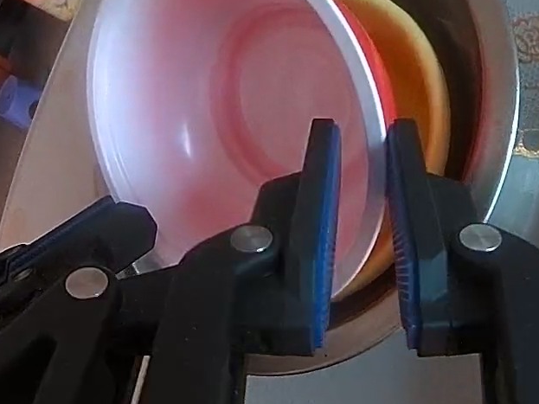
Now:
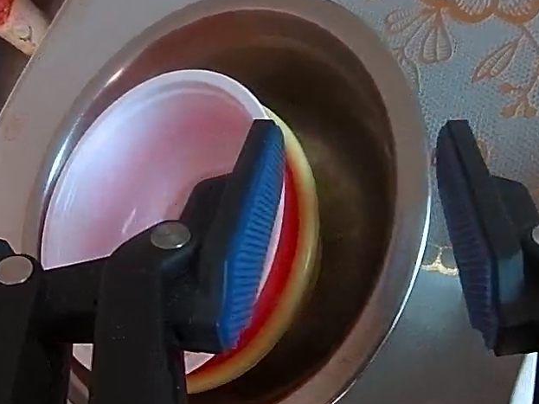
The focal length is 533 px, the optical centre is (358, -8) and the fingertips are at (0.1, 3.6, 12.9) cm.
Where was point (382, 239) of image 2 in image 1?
[471, 121]
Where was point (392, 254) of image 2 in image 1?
[487, 128]
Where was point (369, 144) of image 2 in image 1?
[445, 35]
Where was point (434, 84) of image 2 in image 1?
out of view
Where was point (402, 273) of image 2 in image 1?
[499, 148]
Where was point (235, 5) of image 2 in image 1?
out of view
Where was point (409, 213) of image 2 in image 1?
[499, 89]
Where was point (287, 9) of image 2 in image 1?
out of view
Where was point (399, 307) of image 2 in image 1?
[498, 181]
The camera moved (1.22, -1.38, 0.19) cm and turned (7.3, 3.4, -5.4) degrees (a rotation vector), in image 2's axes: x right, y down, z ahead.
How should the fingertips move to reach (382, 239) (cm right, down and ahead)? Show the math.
Match in image 1: (471, 121)
Lens distortion: large, but it mostly cancels out here
With the camera's turn undone = (471, 121) rotated by (-7.3, -3.4, 5.4) degrees = (426, 203)
Parallax in x = 426 - 382 = 44 px
Pixels from centre = 426 - 358 = 68 px
Depth = (focal length * move right - pixels from centre * move ahead) / parallax = (533 * 1.22 - 68 * 0.19) / 44 = (650.26 - 12.92) / 44 = 637.34 / 44 = 14.5 cm
Right of the camera ≈ 0.7 cm
Down from the camera ≈ 7.3 cm
From the fingertips = (right, down, depth) - fingertips = (0.7, 7.3, 14.5) - (0.1, 3.6, 12.9) = (0.6, 3.7, 1.6) cm
Between the fingers? no
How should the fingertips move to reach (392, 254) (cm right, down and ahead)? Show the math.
Match in image 1: (487, 128)
Lens distortion: large, but it mostly cancels out here
With the camera's turn undone = (487, 128) rotated by (-7.3, -3.4, 5.4) degrees = (442, 212)
Parallax in x = 442 - 392 = 50 px
Pixels from centre = 442 - 358 = 84 px
Depth = (focal length * move right - pixels from centre * move ahead) / parallax = (533 * 1.22 - 84 * 0.19) / 50 = (650.26 - 15.96) / 50 = 634.3 / 50 = 12.7 cm
Right of the camera ≈ 0.9 cm
Down from the camera ≈ 6.8 cm
From the fingertips = (right, down, depth) - fingertips = (0.9, 6.8, 12.7) - (0.1, 3.6, 12.9) = (0.8, 3.2, -0.2) cm
Between the fingers? no
